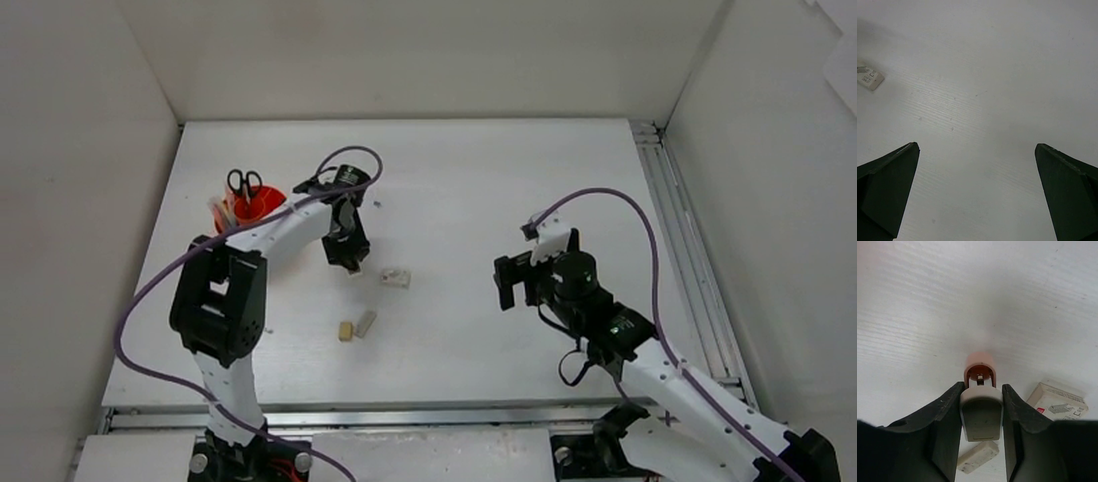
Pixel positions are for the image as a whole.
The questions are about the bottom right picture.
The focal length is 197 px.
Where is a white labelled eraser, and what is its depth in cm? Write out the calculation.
Position in the image: (1057, 403)
Edges: (1031, 395), (1084, 414)
Size in pixels = √((1084 − 1031)² + (414 − 395)²) = 56 px
Actual size ≈ 5.7 cm
Depth = focal length × actual size / size in pixels = 197 × 5.7 / 56 = 20.1 cm
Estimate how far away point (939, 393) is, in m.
0.190
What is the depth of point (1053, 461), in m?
0.040
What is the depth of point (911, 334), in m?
0.159
